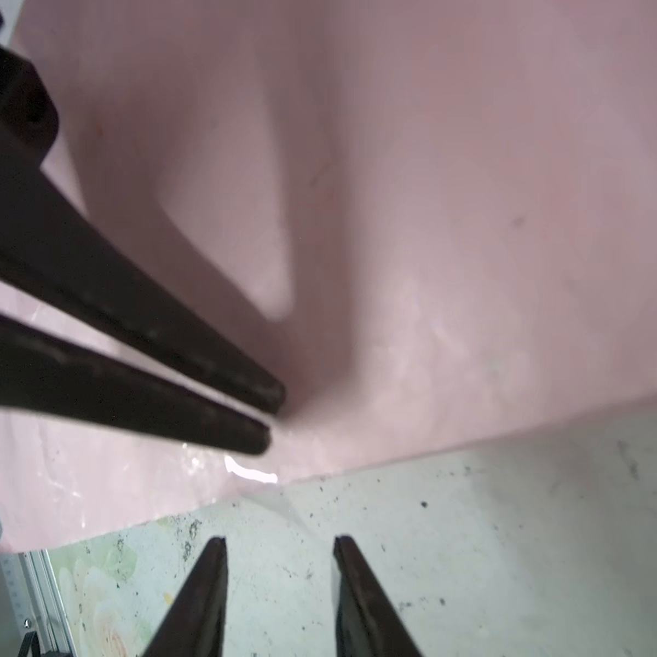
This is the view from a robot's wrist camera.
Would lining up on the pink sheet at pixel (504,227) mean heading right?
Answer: yep
